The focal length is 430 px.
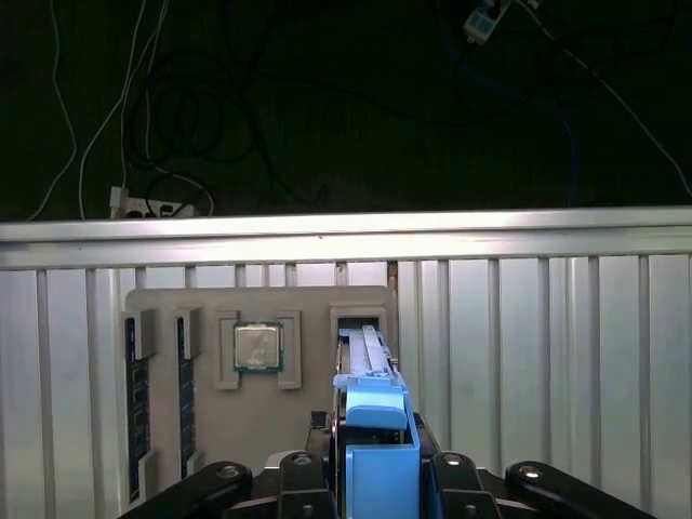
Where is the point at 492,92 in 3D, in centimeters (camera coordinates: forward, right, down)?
(116.7, 40.2, -47.5)

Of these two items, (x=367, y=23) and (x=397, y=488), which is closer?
(x=397, y=488)

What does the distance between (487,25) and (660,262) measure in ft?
3.43

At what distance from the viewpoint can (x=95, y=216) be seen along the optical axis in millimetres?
1177

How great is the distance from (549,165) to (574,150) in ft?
0.27

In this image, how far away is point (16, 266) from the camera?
337 millimetres

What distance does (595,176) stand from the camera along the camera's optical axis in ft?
3.86

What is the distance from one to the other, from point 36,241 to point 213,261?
0.470 ft

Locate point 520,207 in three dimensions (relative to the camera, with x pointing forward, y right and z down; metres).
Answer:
(1.180, 0.483, -0.161)

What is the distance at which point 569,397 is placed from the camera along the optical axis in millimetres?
338

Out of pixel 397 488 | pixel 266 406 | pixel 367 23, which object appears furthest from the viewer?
pixel 367 23

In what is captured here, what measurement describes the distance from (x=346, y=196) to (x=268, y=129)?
0.28 m

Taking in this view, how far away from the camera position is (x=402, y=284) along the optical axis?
337mm

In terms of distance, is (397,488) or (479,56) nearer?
(397,488)

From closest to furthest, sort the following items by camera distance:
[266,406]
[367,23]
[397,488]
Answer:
1. [397,488]
2. [266,406]
3. [367,23]

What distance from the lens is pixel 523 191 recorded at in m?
1.18

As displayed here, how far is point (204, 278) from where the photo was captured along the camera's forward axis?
336mm

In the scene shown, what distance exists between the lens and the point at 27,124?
1.18 meters

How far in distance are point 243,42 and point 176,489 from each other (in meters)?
1.28

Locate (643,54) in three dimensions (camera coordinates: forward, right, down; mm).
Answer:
(1164, 820, -580)

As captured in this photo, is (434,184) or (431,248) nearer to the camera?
(431,248)

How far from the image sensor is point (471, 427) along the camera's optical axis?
339 mm

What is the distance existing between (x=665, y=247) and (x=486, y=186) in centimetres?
87.6
